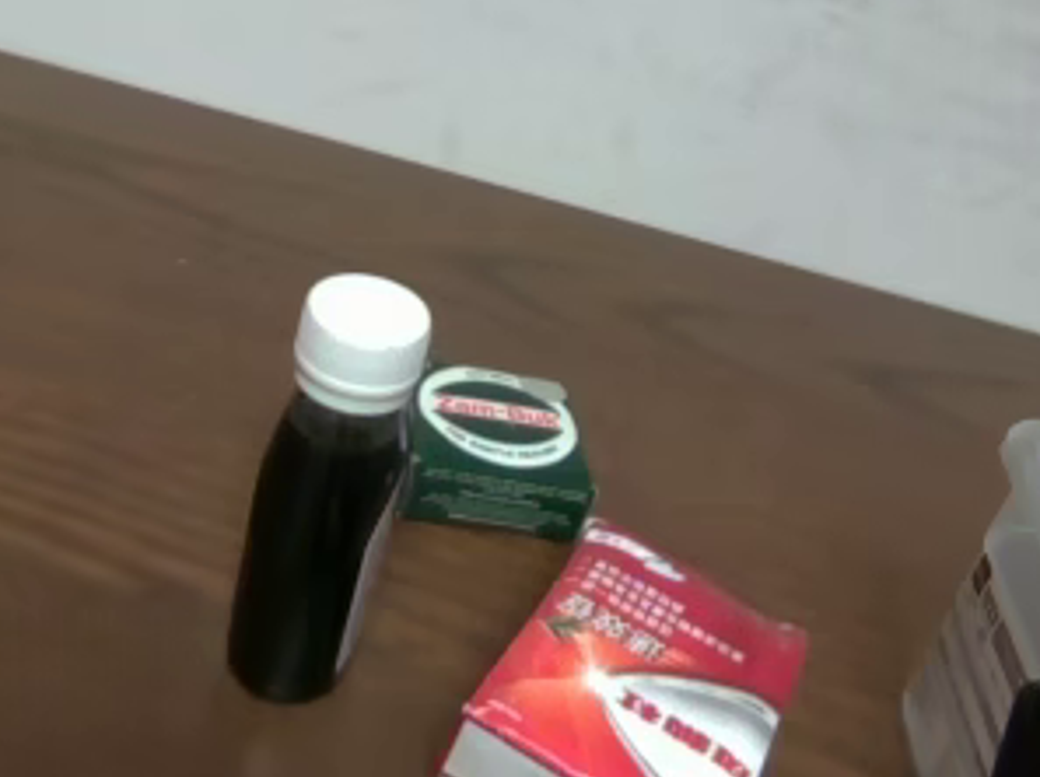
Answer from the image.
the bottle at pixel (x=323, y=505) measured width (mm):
34
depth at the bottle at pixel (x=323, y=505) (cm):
26.6
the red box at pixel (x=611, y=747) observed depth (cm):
26.9
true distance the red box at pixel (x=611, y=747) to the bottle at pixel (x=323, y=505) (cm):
8.9
